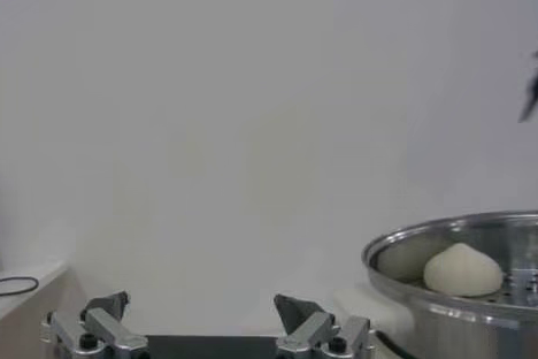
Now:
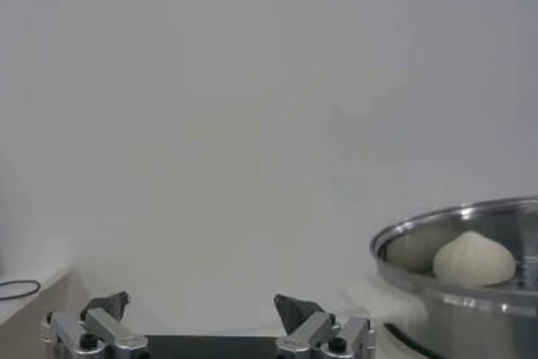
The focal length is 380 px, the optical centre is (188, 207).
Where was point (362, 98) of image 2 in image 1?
[361, 108]
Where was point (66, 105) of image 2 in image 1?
[68, 105]
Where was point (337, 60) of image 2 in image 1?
[337, 69]
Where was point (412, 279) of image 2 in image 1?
[401, 288]
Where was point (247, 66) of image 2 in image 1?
[249, 72]
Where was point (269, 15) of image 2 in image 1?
[272, 23]
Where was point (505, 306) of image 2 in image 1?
[489, 317]
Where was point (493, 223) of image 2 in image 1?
[482, 236]
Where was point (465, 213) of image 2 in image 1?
[454, 225]
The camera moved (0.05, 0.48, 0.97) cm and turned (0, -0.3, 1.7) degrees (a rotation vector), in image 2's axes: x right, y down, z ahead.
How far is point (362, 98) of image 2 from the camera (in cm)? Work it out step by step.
Same point in image 1: (361, 108)
Lens distortion: small
Corrected for the turn = (361, 108) rotated by (0, 0.3, -1.7) degrees = (360, 103)
Parallax in y = 103 − 98 = 5 px, too small to triangulate
Depth by eye ≈ 65.3 cm
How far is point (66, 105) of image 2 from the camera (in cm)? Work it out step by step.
Same point in image 1: (68, 105)
Lens distortion: small
Corrected for the turn = (68, 105) rotated by (0, 0.3, -1.7) degrees = (67, 109)
Parallax in y = 109 − 105 = 4 px, too small to triangulate
Depth by eye ≈ 72.1 cm
